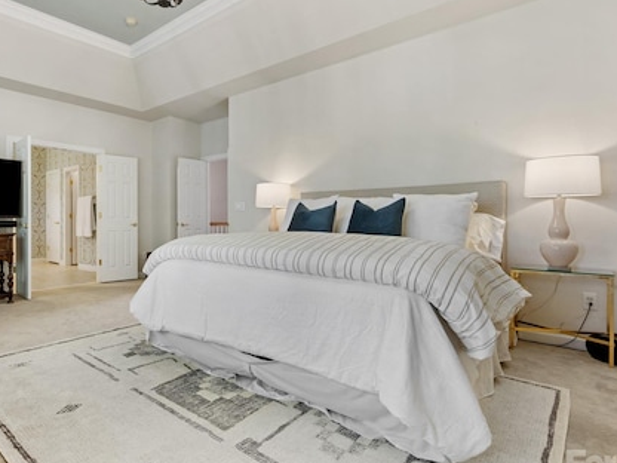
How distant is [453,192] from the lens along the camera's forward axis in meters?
3.69

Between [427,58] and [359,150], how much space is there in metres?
1.04

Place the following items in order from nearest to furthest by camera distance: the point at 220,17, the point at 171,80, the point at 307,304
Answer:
the point at 307,304
the point at 220,17
the point at 171,80

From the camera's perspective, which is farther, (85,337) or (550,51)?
(550,51)

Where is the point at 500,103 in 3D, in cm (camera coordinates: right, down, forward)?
(157, -109, 355)

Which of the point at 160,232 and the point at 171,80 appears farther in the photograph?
the point at 160,232

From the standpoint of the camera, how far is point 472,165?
368 cm

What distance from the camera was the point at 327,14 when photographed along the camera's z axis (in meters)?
3.59

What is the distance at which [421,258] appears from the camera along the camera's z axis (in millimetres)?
1756

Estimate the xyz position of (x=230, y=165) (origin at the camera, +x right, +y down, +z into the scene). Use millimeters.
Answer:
(-1121, -930, 5291)

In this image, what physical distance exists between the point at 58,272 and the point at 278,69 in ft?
17.5

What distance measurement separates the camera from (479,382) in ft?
6.90

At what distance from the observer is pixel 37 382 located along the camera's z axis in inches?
79.1

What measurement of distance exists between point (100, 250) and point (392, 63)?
4568 mm

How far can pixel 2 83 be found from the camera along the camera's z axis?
4113 mm

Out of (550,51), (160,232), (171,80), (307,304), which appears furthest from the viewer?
(160,232)

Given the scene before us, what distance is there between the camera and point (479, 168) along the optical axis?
365 centimetres

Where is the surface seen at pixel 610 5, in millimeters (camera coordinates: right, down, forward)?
(2123, -1639, 3155)

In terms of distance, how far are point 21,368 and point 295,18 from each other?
12.1ft

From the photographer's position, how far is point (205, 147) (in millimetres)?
6410

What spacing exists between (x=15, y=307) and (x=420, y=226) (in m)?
4.11

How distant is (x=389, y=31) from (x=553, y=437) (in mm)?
3239

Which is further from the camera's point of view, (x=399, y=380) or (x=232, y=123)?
(x=232, y=123)
